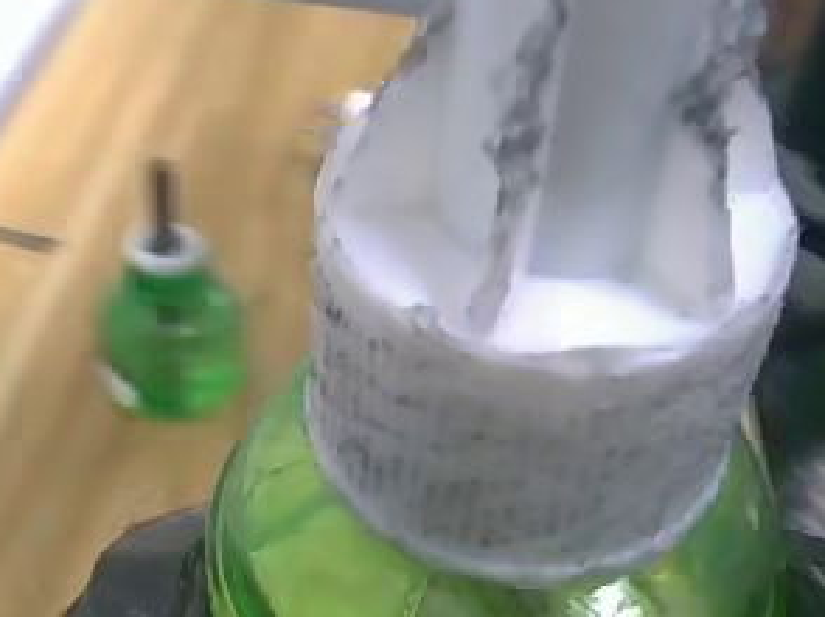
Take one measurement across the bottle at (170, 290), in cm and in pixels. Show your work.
True span ≈ 3.3 cm
Endpoints: (111, 296), (226, 286)
Span in the image = √((226 - 111)² + (296 - 286)²) = 115 px
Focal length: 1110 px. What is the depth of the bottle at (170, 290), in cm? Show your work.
Distance = focal length × true span / span in the image = 1110 × 3.3 / 115 = 31.9 cm
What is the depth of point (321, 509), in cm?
6.7
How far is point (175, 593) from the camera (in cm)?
7.4
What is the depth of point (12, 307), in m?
0.354
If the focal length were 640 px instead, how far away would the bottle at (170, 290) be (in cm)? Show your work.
Distance = focal length × true span / span in the image = 640 × 3.3 / 115 = 18.4 cm
